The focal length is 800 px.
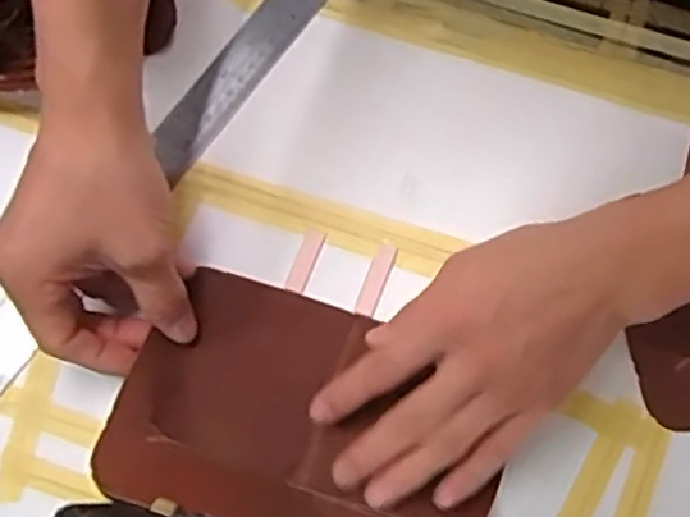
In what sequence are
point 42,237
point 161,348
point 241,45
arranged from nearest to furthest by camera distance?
1. point 42,237
2. point 161,348
3. point 241,45

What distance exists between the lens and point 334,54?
48.2 centimetres

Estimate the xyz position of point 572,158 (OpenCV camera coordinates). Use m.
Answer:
(0.128, -0.057, 0.436)

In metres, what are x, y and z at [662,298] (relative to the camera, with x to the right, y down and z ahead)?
(0.144, 0.018, 0.345)

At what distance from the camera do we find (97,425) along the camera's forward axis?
0.441 metres

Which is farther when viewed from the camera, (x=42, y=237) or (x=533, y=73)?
(x=533, y=73)

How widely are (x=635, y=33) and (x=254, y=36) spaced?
0.223 meters

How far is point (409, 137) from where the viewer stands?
458mm

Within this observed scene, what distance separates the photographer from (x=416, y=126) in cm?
46.0

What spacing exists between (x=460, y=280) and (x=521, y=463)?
0.331 feet

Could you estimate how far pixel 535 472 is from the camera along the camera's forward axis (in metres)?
0.394

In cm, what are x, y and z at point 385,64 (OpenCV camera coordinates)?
(2.6, -11.3, 47.6)

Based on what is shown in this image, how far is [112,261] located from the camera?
0.397 meters

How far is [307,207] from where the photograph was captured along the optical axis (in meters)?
0.449

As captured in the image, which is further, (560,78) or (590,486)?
(560,78)

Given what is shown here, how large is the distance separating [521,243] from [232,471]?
18.7cm

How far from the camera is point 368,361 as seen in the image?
1.288ft

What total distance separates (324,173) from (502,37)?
0.432 ft

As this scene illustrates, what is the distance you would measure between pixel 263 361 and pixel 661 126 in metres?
0.256

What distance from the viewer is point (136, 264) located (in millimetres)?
397

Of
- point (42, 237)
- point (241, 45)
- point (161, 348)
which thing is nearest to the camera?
point (42, 237)

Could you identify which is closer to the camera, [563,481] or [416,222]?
[563,481]

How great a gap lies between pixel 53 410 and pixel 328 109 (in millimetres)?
219
